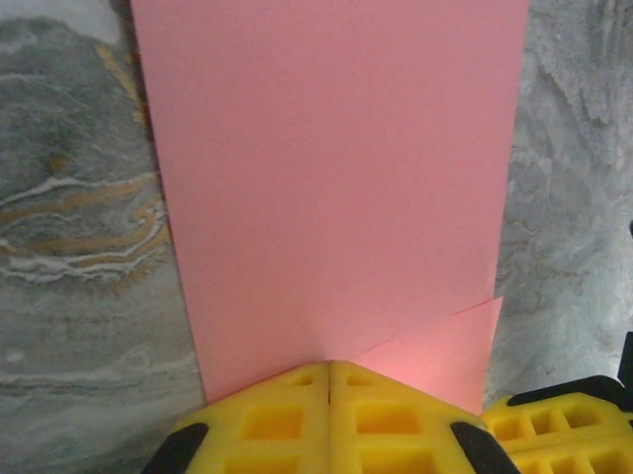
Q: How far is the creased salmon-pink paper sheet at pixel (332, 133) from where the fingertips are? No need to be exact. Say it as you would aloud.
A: Two inches
